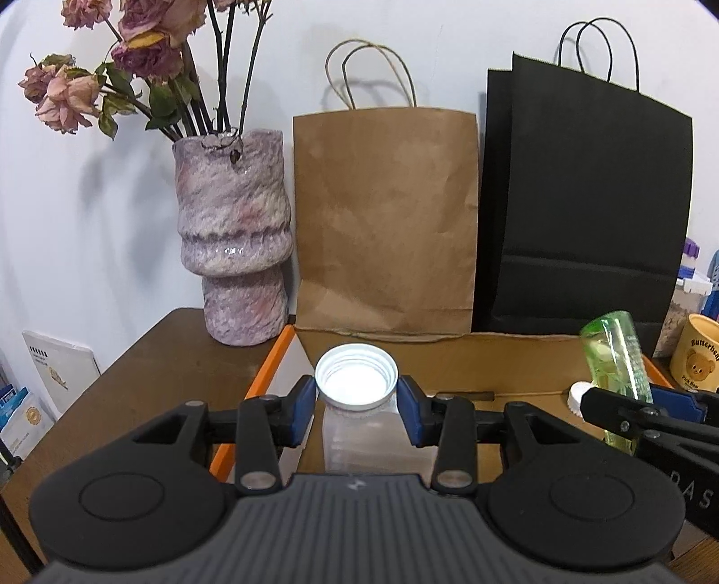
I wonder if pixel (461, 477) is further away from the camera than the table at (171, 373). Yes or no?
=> no
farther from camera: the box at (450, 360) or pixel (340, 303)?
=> pixel (340, 303)
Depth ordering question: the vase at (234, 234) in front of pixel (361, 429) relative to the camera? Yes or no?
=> no
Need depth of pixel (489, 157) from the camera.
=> about 31.9 cm
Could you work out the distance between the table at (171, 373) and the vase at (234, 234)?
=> about 17.2 cm
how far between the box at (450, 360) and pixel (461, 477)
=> about 23.7 cm
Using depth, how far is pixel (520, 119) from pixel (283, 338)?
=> about 28.4 cm
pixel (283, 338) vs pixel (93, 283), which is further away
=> pixel (93, 283)
